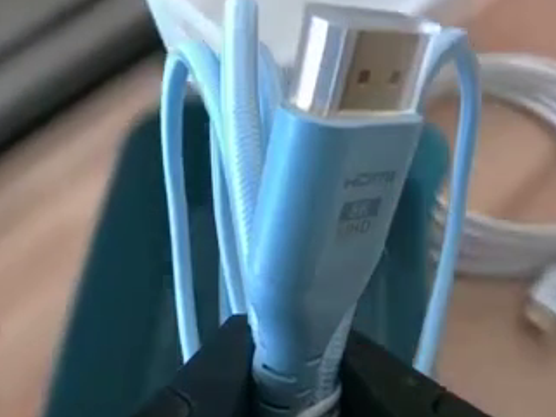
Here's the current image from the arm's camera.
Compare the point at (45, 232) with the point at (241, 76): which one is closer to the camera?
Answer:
The point at (241, 76)
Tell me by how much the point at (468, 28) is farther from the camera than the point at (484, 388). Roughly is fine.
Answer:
14cm
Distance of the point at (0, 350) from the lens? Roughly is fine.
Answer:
30cm
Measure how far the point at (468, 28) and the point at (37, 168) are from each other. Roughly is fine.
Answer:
32cm
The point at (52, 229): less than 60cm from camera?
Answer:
Yes
